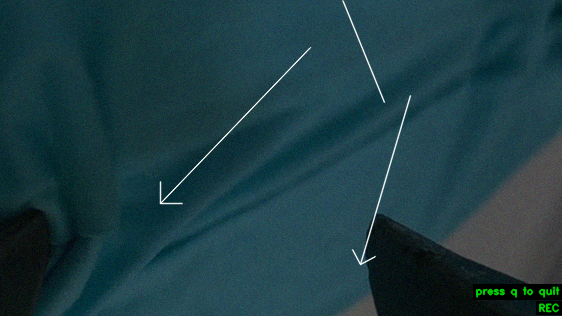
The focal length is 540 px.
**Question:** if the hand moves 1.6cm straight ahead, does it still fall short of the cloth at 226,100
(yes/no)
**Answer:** Yes.

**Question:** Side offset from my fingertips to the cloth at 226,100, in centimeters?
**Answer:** Around 0.8cm to the right.

